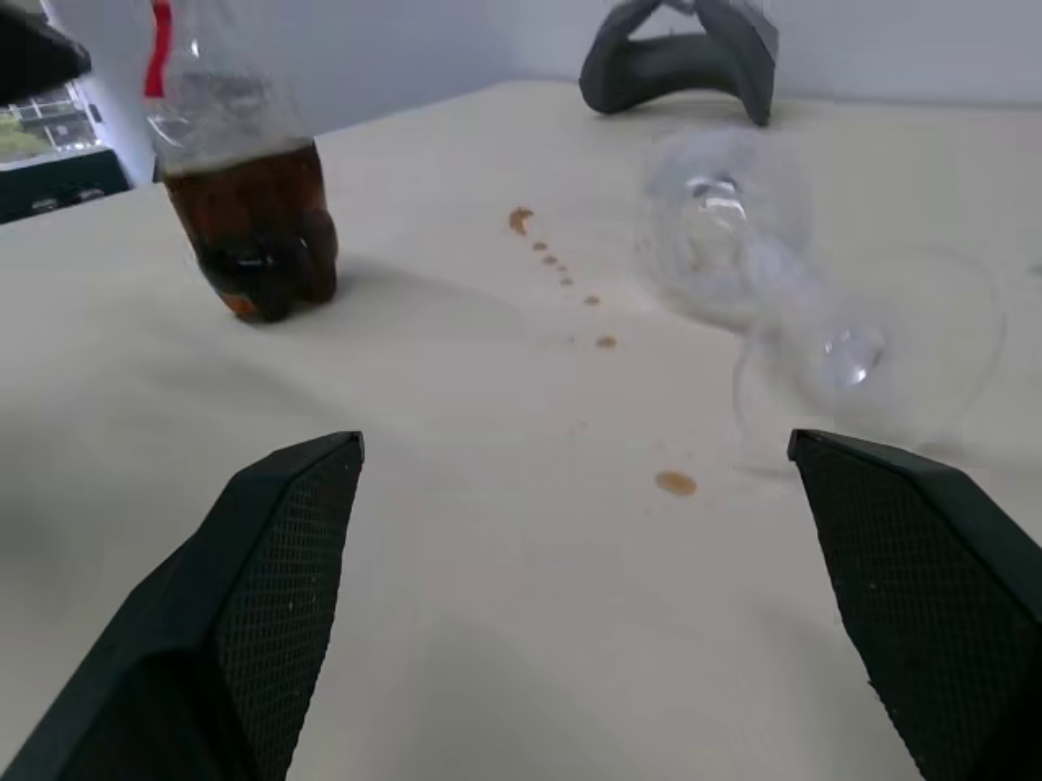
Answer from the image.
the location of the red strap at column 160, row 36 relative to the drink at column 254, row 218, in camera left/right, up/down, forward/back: 2.2 cm to the left, 5.9 cm up and 3.6 cm back
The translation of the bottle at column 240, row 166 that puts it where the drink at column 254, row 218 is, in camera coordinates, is 0.1 cm to the right, 1.8 cm down and 1.2 cm forward.
